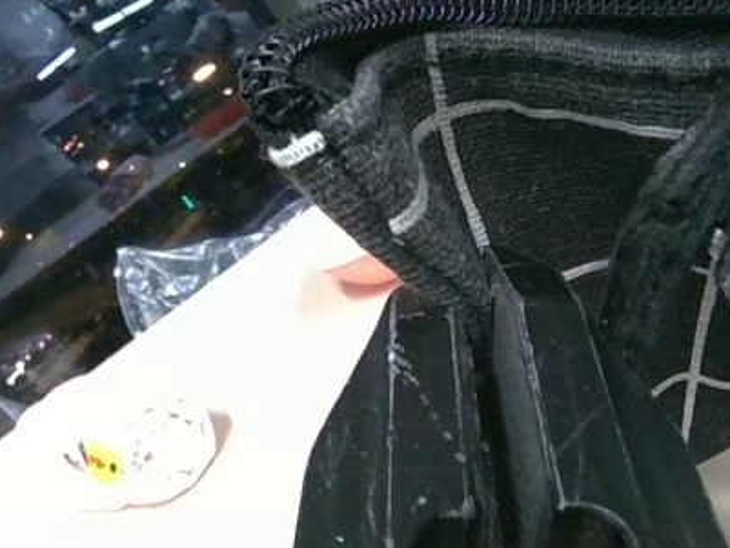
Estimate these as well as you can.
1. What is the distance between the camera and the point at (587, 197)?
approximately 9.6cm
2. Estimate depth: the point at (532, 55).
approximately 8.2cm
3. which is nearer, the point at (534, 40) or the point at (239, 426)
the point at (534, 40)
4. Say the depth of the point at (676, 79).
approximately 8.1cm
